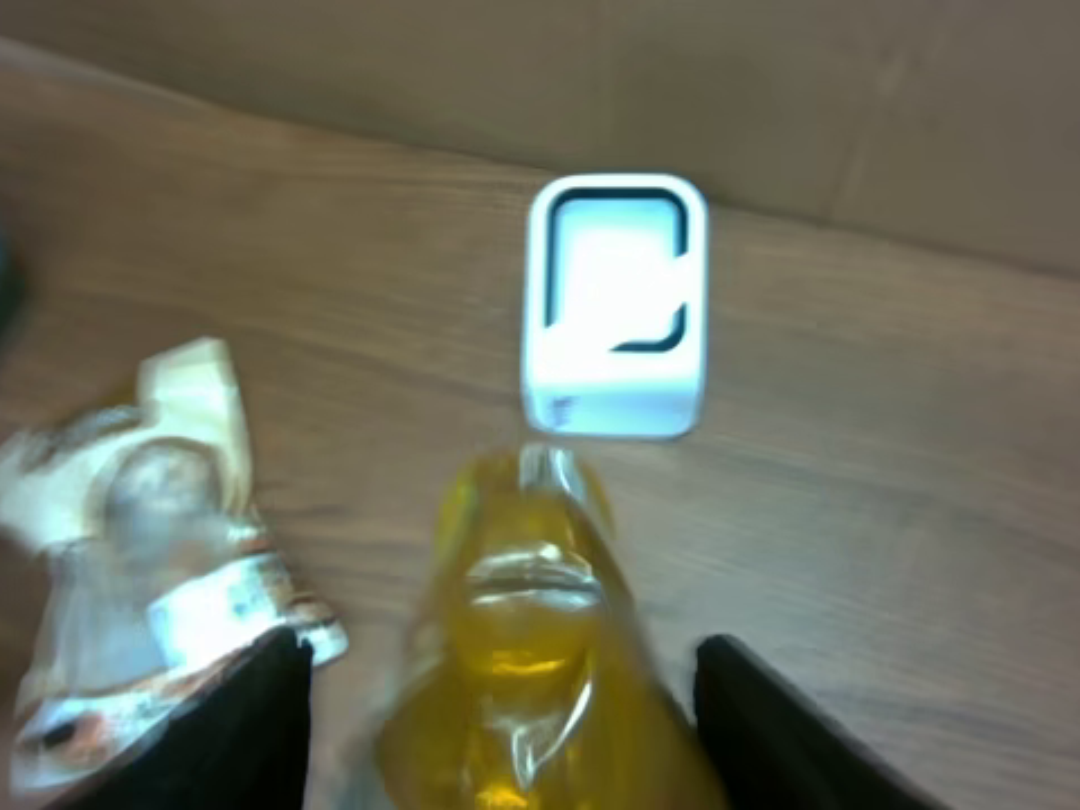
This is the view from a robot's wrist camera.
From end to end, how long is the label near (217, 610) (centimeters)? 6.0
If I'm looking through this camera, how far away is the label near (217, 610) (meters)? 0.363
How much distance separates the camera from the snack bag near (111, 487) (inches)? 15.6
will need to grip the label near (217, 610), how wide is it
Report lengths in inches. 1.6
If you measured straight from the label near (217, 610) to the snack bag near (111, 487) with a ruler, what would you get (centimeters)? 9.9
